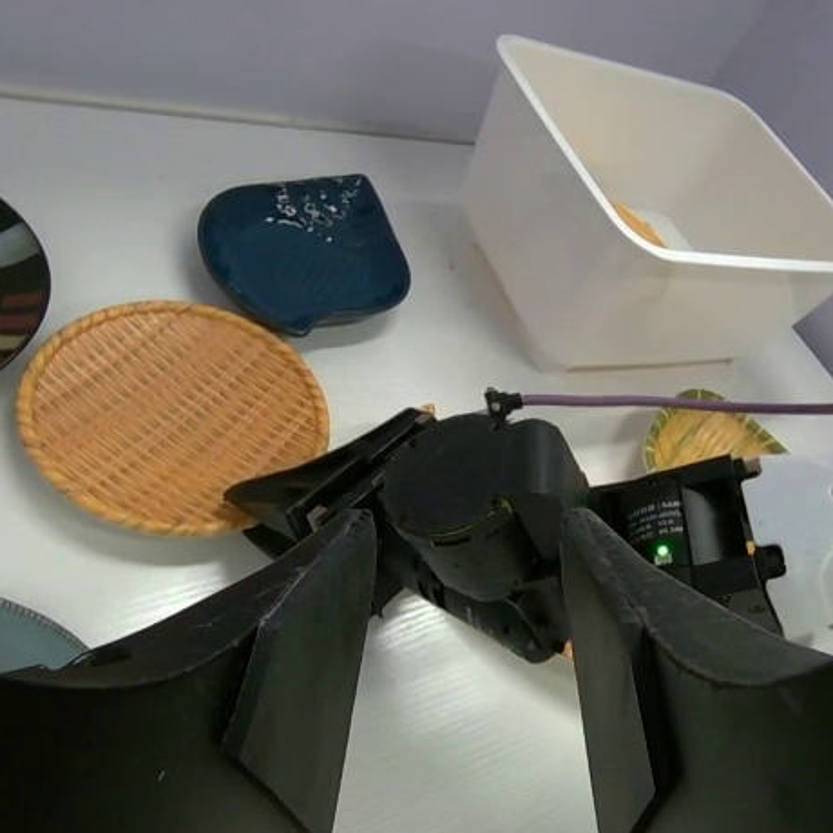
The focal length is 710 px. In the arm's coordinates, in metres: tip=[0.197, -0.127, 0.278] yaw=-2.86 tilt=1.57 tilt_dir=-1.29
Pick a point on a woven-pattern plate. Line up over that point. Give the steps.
Woven-pattern plate: at (154, 406)
Spot straight below the gripper: (257, 800)
Offset right in the picture ≈ -0.105 m
Offset up in the picture ≈ 0.212 m
Picture right, in the arm's axes = (cos(yaw), sin(yaw)) = (cos(-2.86), sin(-2.86)) = (-0.961, -0.278)
Picture up, in the arm's axes = (-sin(yaw), cos(yaw)) = (0.278, -0.961)
Move = offset right × picture right + offset up × picture up = -0.105 × (-0.961, -0.278) + 0.212 × (0.278, -0.961) = (0.160, -0.175) m
New position = tip + move = (0.197, -0.127) + (0.160, -0.175) = (0.357, -0.302) m
Length of the move = √(0.160² + (-0.175)²) = 0.237 m
Already lined up (within 0.02 m)? 0.237 ≥ 0.02, so no
